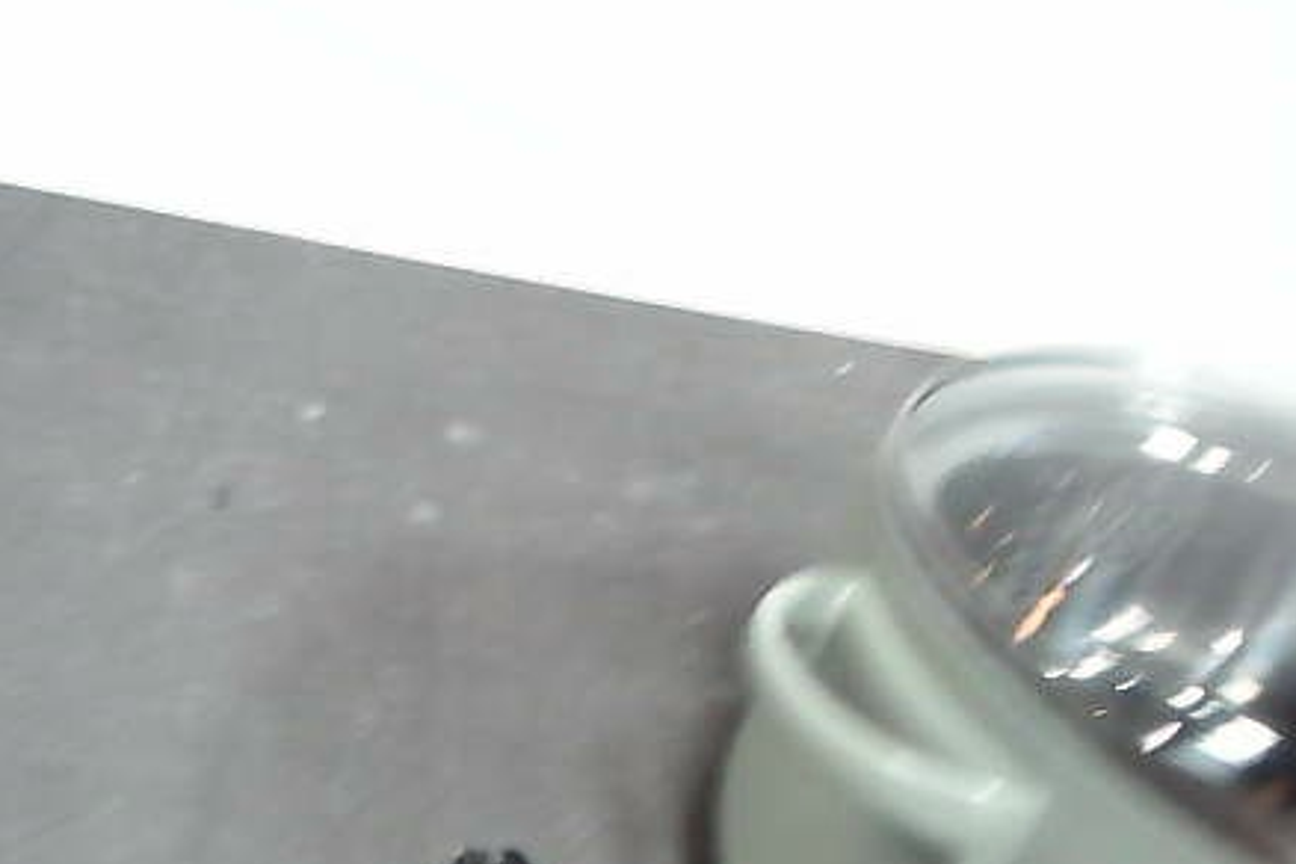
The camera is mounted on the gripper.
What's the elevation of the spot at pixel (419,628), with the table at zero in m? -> It's 0.000 m up.
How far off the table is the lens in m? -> The camera is at 0.267 m.
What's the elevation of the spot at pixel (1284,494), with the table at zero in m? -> Its height is 0.124 m.
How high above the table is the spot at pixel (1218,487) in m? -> Its height is 0.119 m.
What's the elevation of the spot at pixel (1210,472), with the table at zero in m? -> Its height is 0.122 m.
